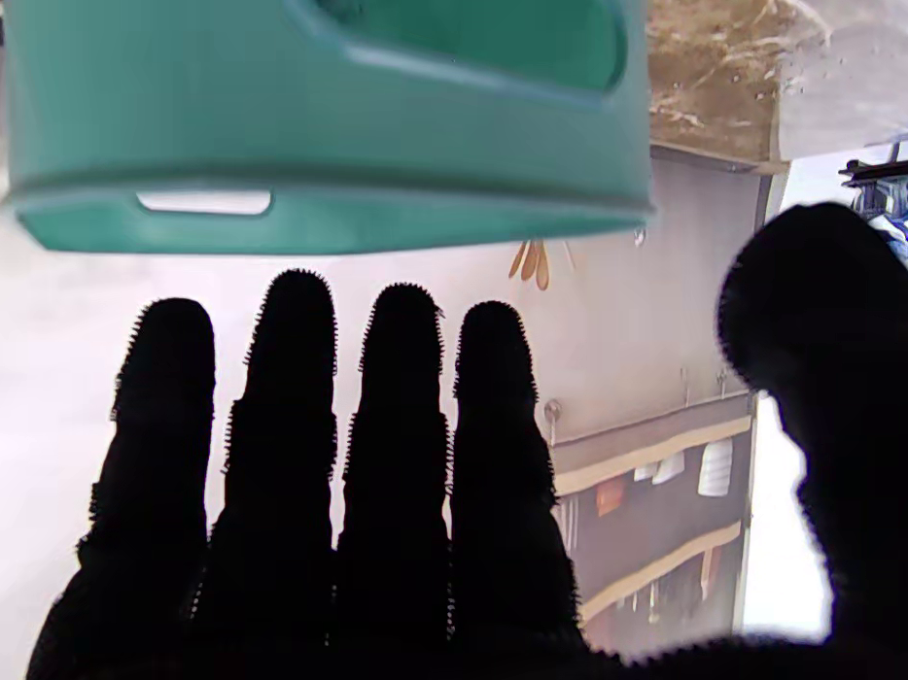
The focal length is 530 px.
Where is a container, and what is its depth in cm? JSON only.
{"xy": [322, 118], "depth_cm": 8.4}
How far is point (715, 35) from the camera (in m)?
0.35
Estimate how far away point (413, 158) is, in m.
0.09
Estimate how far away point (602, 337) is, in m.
0.73
